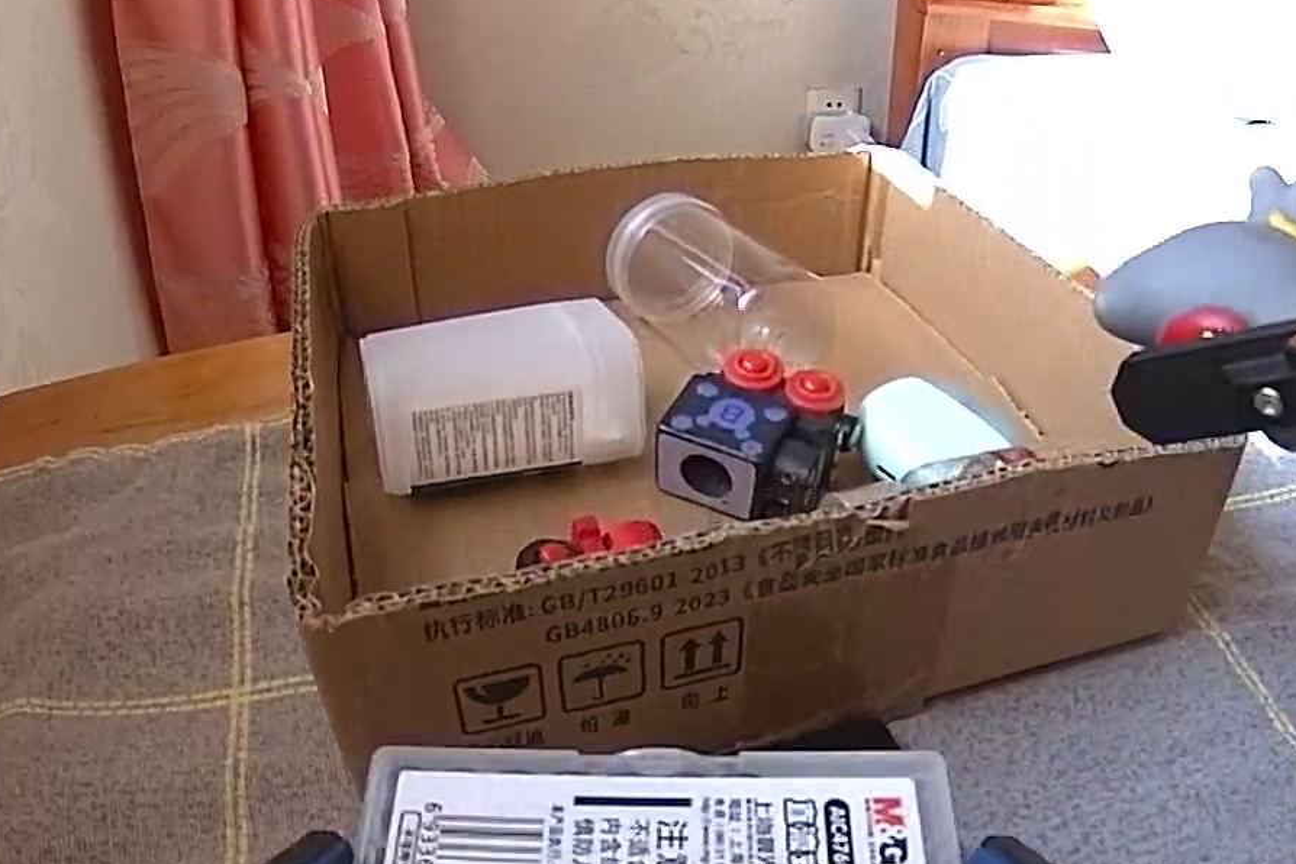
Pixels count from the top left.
Which side of the black cube near (751, 447) is the inner side, facing the white bottle near (505, 396), in the image, left or right?

left

In the camera image, which way should you move to go from the black cube near (751, 447) toward the white bottle near (505, 396), left or right?

left

